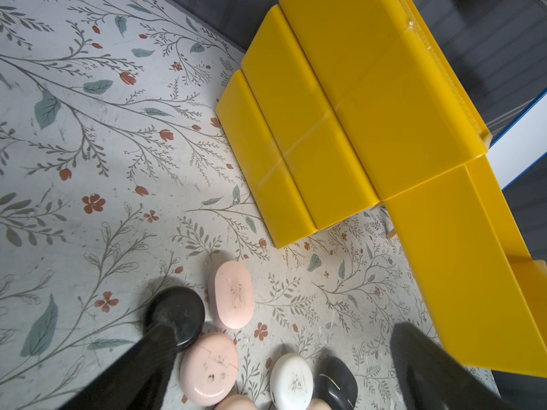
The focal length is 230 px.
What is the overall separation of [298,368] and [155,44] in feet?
1.345

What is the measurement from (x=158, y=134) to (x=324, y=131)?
0.614ft

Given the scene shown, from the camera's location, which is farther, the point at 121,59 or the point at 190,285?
the point at 121,59

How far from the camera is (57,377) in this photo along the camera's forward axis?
6.21 inches

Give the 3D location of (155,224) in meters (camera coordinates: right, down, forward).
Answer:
(-0.115, 0.018, 0.229)

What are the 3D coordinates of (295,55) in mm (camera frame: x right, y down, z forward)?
(20, -129, 210)

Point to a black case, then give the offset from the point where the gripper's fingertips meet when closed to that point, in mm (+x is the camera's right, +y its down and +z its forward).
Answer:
(181, 311), offset (-79, 32, 98)

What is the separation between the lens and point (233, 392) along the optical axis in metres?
0.214

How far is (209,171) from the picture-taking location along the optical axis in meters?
0.287

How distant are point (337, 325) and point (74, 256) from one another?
0.984 feet

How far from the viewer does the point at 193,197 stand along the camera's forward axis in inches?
10.33

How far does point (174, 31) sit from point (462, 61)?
0.599 meters

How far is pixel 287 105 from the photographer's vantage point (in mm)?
230

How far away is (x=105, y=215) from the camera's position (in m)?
0.208

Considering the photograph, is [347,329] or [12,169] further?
[347,329]

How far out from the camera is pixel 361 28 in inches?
6.63

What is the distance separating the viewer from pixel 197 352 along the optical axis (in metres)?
0.192

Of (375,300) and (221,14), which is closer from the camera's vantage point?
(375,300)
